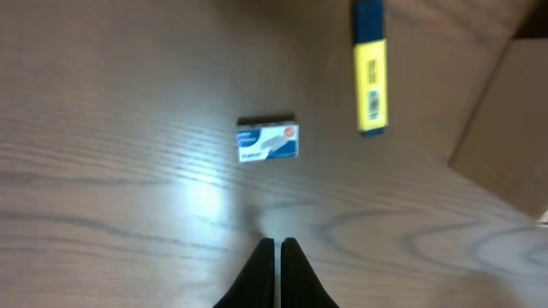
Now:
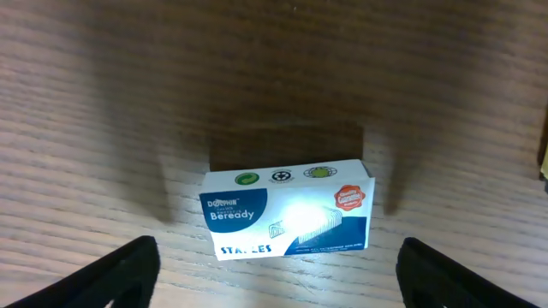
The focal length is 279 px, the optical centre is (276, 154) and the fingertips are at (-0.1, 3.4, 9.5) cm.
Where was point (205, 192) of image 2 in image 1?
[238, 131]
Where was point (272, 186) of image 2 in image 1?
[262, 127]
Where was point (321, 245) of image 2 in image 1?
[280, 153]
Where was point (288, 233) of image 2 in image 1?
[268, 147]
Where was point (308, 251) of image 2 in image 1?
[275, 156]
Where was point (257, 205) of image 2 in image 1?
[257, 135]
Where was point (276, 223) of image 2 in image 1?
[263, 142]
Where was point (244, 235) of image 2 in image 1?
[251, 148]
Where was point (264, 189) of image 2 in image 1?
[260, 129]
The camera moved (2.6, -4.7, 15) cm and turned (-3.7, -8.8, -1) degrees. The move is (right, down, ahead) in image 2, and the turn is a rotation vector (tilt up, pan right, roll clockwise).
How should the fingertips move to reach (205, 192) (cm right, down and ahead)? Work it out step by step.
Same point in image 1: (238, 131)
Lens distortion: small
With the camera's turn undone = (238, 131) rotated by (3.7, 8.8, 1) degrees = (282, 113)
Shift in y = 113 - 192 = -79 px
Pixels from centre = 113 - 154 = -41 px
Depth = (focal length * move down - pixels from centre * move ahead) / shift = (279 * (-4.7) - (-41) * 15) / (-79) = (-1311.3 - (-615)) / (-79) = -696.3 / (-79) = 8.8 cm
Right of the camera = (x - centre x) * depth / focal length = (205 - 276) * 8.8 / 279 = -2.2 cm
Down from the camera = (y - centre y) * depth / focal length = (192 - 154) * 8.8 / 279 = 1.2 cm
Offset = (right, down, depth) - fingertips = (-2.2, 1.2, 8.8) - (-0.1, 3.4, 9.5) = (-2.1, -2.2, -0.7) cm
Is that point where the fingertips would close? no
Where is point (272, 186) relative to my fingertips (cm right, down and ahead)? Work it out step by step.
Same point in image 1: (262, 127)
Lens distortion: small
With the camera's turn undone = (262, 127) rotated by (3.7, 8.8, 1) degrees = (306, 109)
Shift in y = 109 - 186 = -77 px
Pixels from centre = 109 - 154 = -45 px
Depth = (focal length * move down - pixels from centre * move ahead) / shift = (279 * (-4.7) - (-45) * 15) / (-77) = (-1311.3 - (-675)) / (-77) = -636.3 / (-77) = 8.3 cm
Right of the camera = (x - centre x) * depth / focal length = (272 - 276) * 8.3 / 279 = -0.1 cm
Down from the camera = (y - centre y) * depth / focal length = (186 - 154) * 8.3 / 279 = 1.0 cm
Offset = (right, down, depth) - fingertips = (-0.1, 1.0, 8.3) - (-0.1, 3.4, 9.5) = (0.0, -2.4, -1.2) cm
Is that point where the fingertips would close? no
